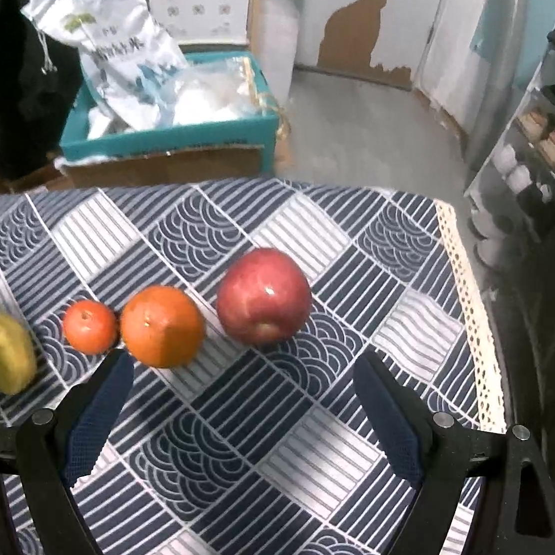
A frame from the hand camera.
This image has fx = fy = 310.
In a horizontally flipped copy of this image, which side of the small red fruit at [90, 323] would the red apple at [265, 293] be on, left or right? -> Left
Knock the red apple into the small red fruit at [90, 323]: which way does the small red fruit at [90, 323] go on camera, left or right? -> Left
